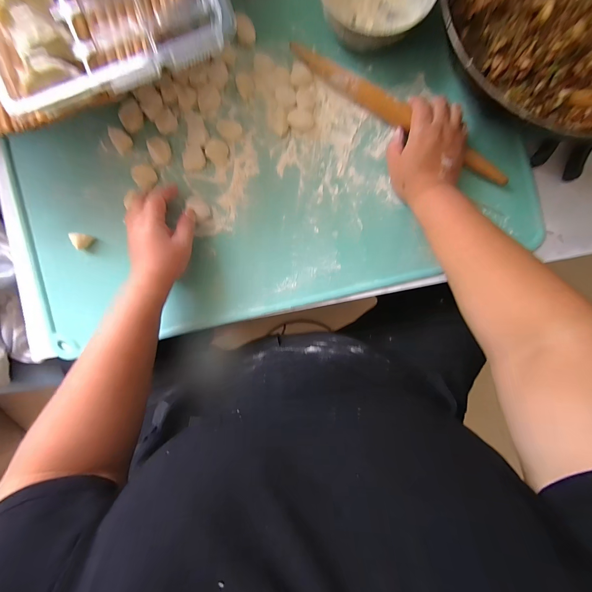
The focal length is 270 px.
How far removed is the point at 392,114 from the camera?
35.0cm

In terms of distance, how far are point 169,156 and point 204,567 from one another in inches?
16.57

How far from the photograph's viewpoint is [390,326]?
461mm

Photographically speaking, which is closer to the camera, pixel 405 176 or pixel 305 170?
pixel 405 176

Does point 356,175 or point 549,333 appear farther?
point 356,175

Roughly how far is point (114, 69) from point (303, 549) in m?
0.373

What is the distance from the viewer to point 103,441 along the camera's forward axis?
0.856ft

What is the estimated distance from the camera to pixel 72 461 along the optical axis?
0.236m

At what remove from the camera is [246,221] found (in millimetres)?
372

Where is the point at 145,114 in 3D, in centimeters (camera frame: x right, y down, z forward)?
(-20.4, -24.6, 36.3)

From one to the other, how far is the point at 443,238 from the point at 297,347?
21.7 cm

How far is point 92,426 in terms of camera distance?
252 millimetres

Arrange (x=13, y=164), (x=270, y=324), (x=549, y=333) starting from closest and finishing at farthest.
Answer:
1. (x=549, y=333)
2. (x=13, y=164)
3. (x=270, y=324)

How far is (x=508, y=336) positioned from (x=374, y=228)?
0.666ft

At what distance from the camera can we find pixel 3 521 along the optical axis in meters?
0.192

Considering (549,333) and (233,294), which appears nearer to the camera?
(549,333)

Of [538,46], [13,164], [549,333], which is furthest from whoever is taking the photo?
[13,164]

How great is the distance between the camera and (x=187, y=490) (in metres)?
0.167

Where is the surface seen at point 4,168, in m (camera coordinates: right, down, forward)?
(-0.409, -0.179, 0.375)

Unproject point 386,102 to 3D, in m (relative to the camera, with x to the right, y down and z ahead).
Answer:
(0.116, -0.248, 0.343)

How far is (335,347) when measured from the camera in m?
0.349

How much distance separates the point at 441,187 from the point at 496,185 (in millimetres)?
110

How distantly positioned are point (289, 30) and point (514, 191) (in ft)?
1.221
